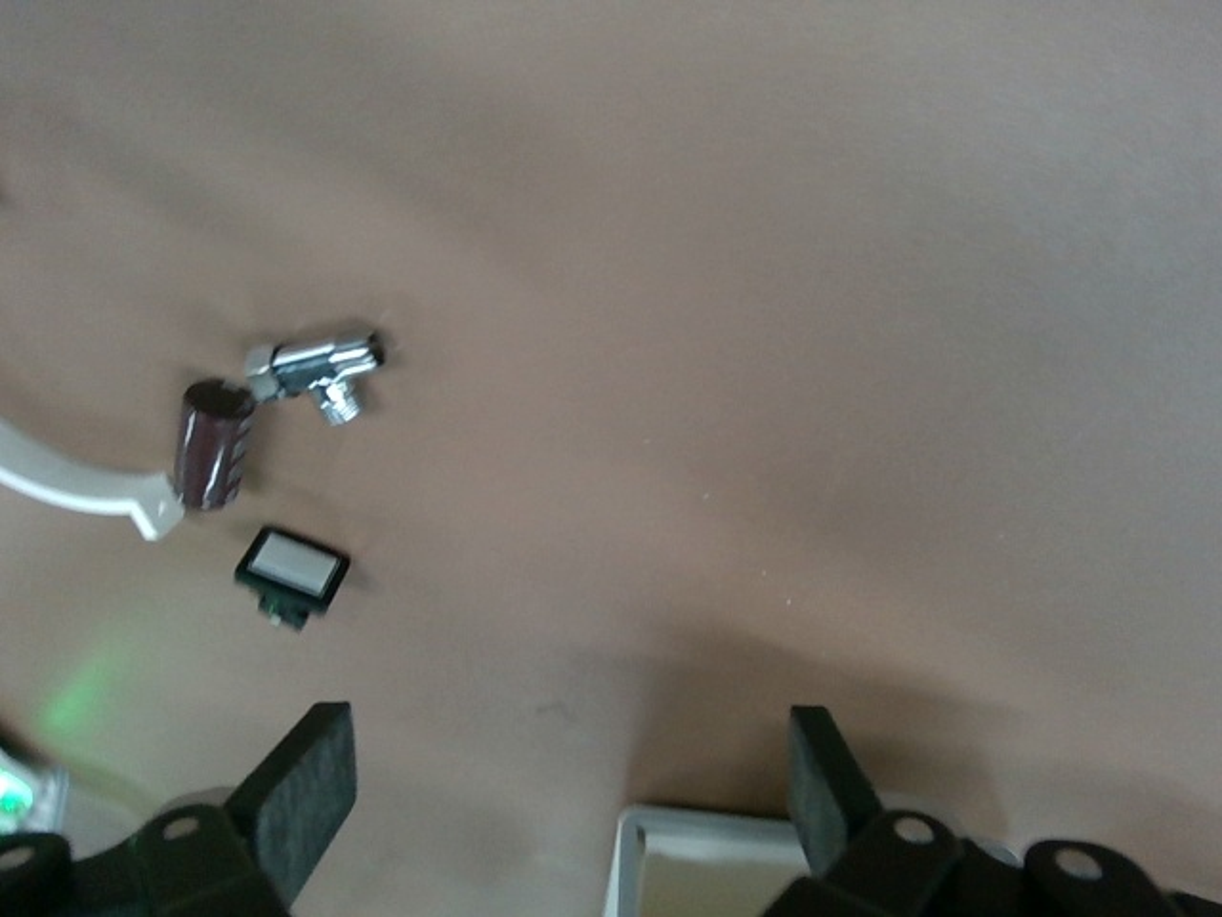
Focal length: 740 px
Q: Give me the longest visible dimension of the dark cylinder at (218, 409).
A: Approx. 6.4 centimeters
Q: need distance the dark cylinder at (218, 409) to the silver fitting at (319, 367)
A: Approx. 5.6 centimeters
